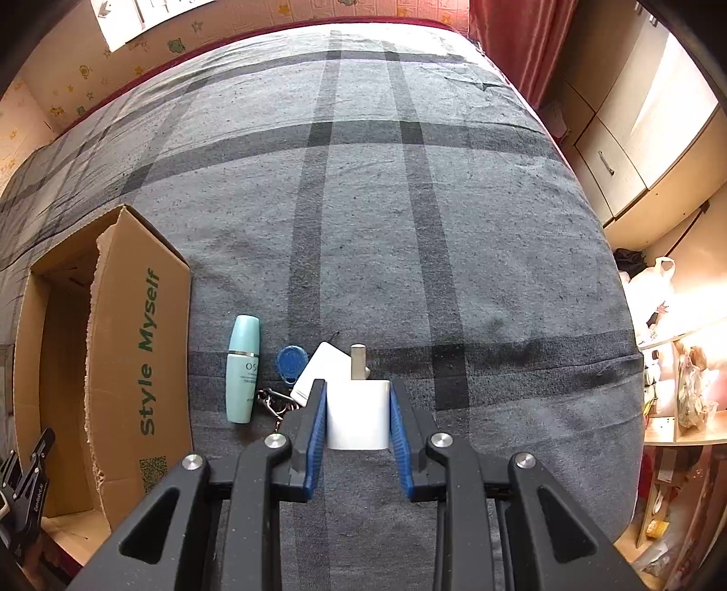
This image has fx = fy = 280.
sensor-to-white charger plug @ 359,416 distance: 106 millimeters.
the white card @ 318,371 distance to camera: 198 millimeters.
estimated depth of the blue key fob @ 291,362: 215 millimeters.
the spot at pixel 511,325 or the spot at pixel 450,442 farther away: The spot at pixel 511,325.
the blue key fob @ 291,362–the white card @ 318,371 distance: 30 millimeters.
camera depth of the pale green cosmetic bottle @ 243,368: 199 millimeters.
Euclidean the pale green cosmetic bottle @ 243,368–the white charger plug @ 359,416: 128 millimeters.
